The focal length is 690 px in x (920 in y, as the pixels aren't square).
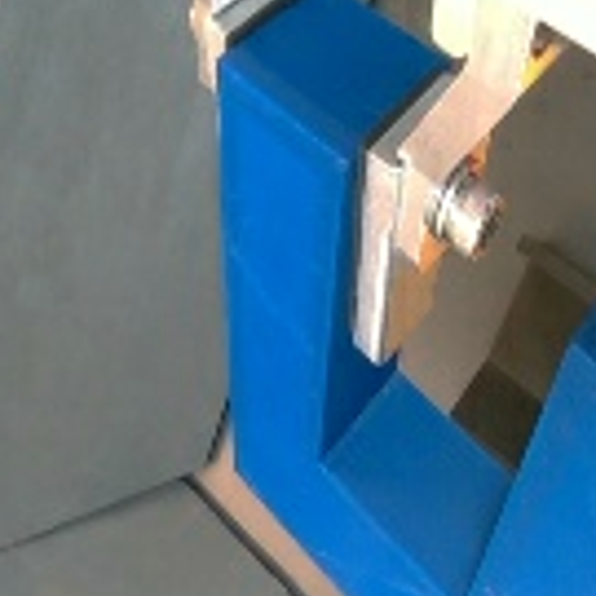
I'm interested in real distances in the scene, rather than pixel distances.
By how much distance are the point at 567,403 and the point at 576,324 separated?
29.4 cm

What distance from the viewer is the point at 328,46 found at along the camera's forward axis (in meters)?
0.130

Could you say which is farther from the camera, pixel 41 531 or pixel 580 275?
pixel 41 531

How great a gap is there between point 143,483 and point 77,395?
2.71 inches

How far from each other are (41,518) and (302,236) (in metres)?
0.424

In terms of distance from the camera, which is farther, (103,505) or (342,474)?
(103,505)

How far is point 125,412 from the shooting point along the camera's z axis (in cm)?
47.9

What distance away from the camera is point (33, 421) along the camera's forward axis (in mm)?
469

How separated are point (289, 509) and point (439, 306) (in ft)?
0.846

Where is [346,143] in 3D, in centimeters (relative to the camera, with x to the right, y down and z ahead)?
(0.8, -1.9, 11.6)

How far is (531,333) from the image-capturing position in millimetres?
389

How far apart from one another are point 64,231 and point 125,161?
0.173 feet

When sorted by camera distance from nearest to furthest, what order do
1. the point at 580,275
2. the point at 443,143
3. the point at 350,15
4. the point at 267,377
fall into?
the point at 443,143 < the point at 350,15 < the point at 267,377 < the point at 580,275

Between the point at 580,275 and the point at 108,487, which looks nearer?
the point at 580,275

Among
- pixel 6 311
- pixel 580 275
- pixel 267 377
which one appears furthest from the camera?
pixel 6 311

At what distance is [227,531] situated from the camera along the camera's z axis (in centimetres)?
49.0

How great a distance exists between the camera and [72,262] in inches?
17.63

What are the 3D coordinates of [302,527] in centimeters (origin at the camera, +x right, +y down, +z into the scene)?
(0.1, 4.7, 18.2)

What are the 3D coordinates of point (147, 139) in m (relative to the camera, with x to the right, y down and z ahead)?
(-0.094, -0.073, 0.438)

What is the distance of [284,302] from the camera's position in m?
0.144

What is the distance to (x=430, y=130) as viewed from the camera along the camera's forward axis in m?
0.114

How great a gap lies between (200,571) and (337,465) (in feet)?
1.119

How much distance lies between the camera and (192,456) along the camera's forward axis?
1.624 feet
